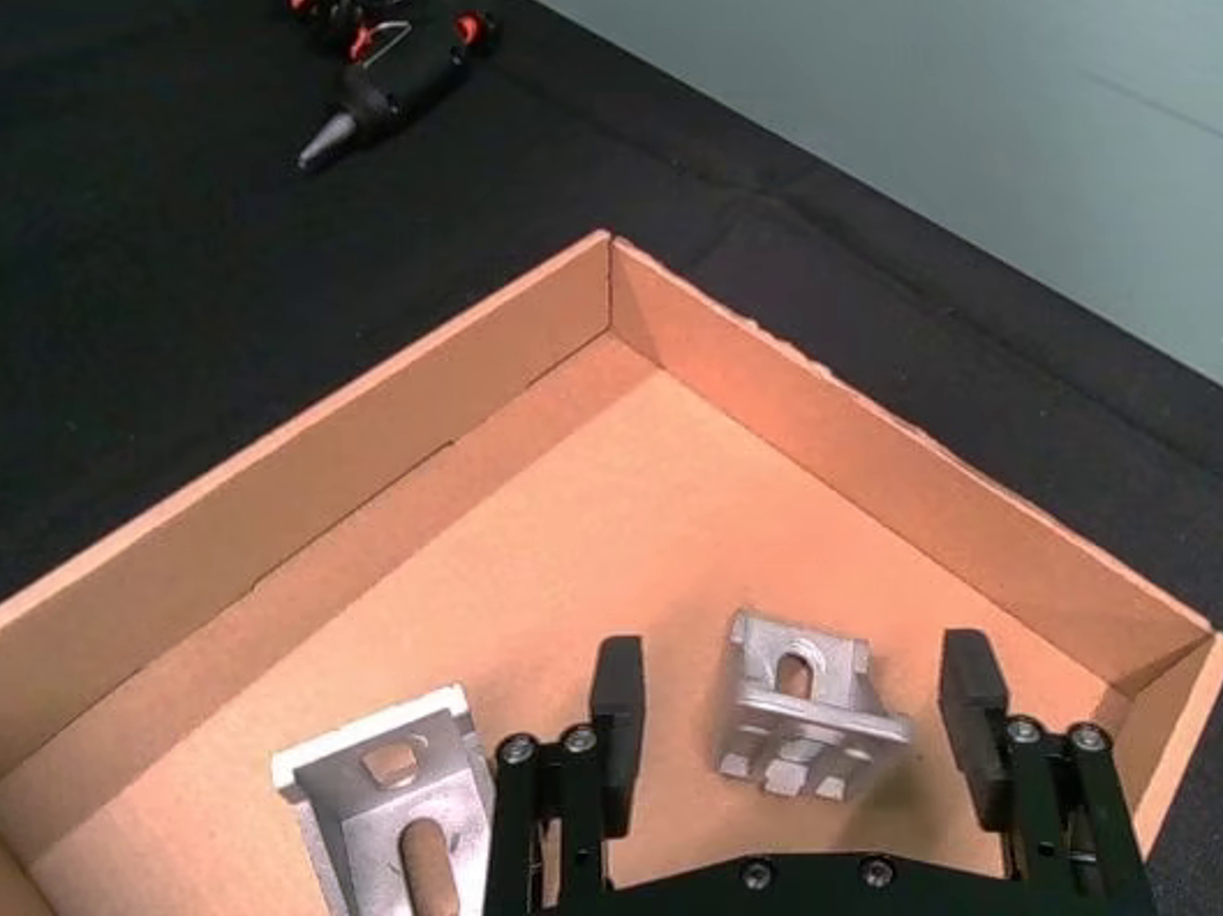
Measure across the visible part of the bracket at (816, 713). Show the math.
True size ≈ 3.8 cm
Opposite edges: (808, 794), (825, 633)
Size in pixels = √((825 − 808)² + (794 − 633)²) = 162 px
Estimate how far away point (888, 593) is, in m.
0.247
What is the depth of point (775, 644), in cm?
22.3
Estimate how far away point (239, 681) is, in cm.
21.2
